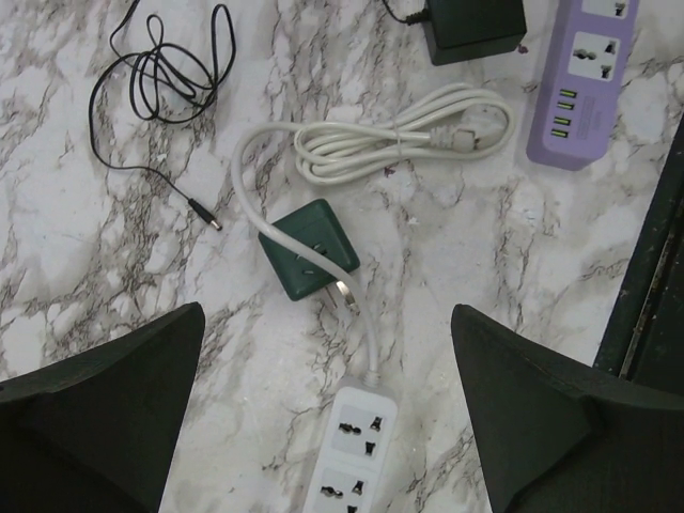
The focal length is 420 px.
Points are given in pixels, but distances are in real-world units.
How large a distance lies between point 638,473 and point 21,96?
0.491m

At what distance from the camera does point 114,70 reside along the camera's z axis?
0.369 metres

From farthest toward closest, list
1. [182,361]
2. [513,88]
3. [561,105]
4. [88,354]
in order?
[513,88] > [561,105] > [182,361] > [88,354]

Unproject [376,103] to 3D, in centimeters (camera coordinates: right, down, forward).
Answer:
(2.6, -13.4, 35.4)

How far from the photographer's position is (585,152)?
31.3 cm

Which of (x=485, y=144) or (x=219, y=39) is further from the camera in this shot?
(x=219, y=39)

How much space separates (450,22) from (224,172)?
0.218 metres

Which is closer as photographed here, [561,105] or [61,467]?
[61,467]

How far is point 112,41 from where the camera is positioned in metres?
0.370

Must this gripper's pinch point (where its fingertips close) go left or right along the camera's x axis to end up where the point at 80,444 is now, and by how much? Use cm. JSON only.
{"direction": "left", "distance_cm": 4.5}

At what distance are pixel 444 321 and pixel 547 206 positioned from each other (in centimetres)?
12.7

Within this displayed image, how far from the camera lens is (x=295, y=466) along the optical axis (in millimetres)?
345

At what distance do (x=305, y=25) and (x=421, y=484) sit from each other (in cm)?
39.9

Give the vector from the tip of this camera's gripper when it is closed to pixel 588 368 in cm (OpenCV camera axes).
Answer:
(5.9, 0.4, -5.9)

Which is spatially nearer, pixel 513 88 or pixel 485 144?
pixel 485 144

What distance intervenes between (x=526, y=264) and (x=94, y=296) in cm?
36.7

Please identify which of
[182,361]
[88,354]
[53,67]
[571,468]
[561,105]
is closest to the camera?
[571,468]

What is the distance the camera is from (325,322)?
1.143ft

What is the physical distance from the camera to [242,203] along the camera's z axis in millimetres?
260

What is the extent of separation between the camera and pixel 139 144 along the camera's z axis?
36.4 centimetres

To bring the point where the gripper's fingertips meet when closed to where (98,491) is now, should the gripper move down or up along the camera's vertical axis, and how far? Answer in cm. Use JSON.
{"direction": "down", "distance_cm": 2.9}

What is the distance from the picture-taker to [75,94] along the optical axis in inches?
14.56

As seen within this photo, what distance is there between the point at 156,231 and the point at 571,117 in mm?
347

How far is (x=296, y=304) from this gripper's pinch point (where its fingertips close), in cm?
20.5

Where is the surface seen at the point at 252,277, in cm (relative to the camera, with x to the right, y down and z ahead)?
(-7.8, 1.3, 35.3)

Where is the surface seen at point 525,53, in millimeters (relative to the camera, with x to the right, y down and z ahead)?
(151, -175, 349)

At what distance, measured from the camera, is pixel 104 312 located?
0.359 m
